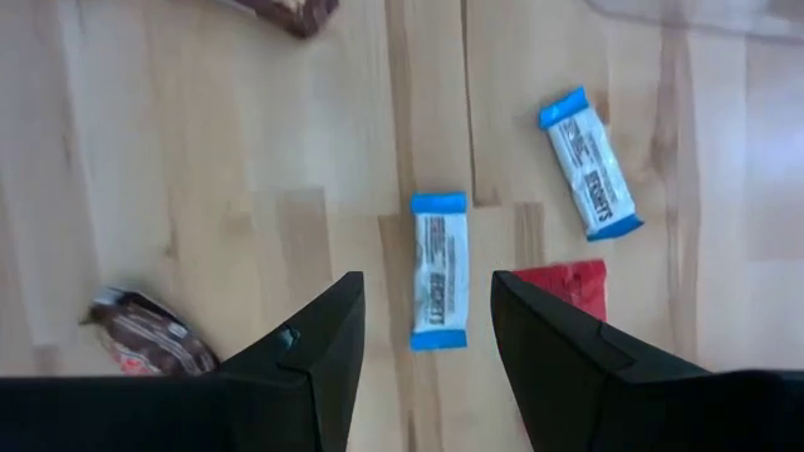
Could a parallel gripper set to 0.08 m close around the blue-and-white bar? (yes/no)
yes
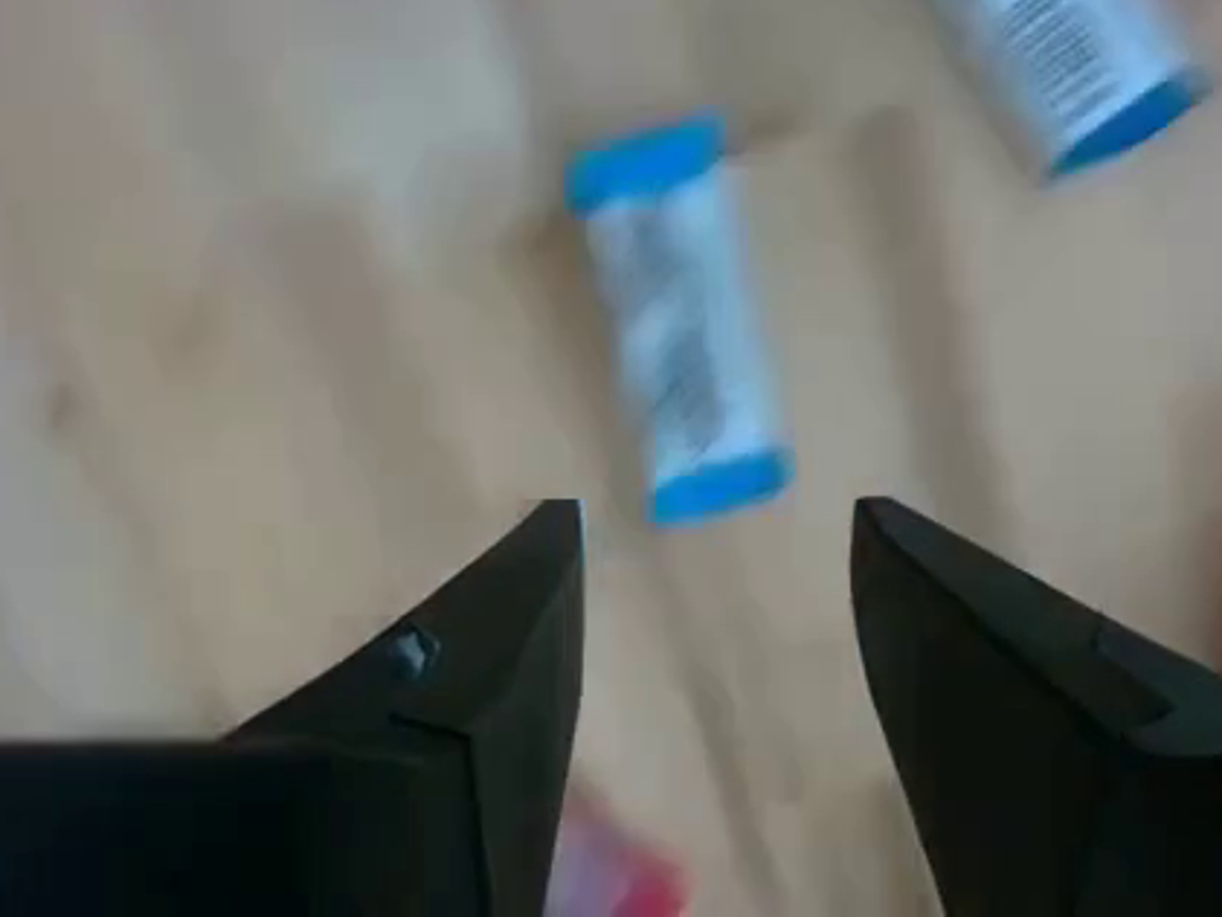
Could a parallel gripper set to 0.018 m close around the blue-and-white candy bar? (yes/no)
no
